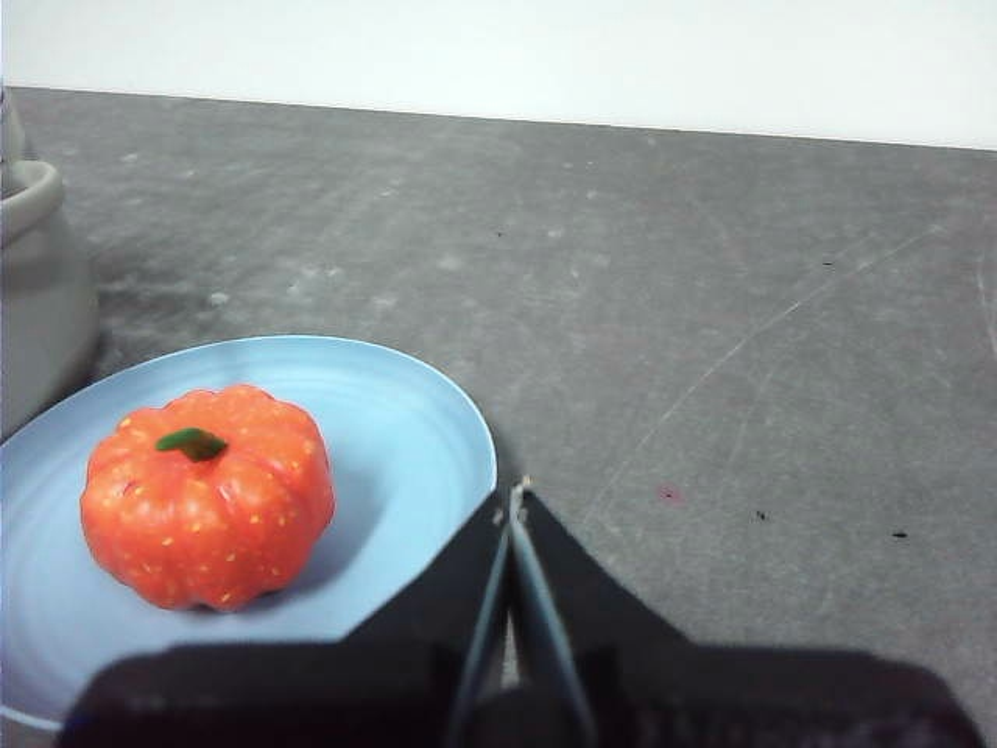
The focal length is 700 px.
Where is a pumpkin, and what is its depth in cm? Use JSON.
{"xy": [209, 499], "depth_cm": 21.9}
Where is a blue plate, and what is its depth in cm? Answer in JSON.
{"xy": [410, 444], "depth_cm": 31.3}
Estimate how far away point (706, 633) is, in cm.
24.2
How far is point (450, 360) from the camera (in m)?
0.38
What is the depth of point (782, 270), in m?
0.46
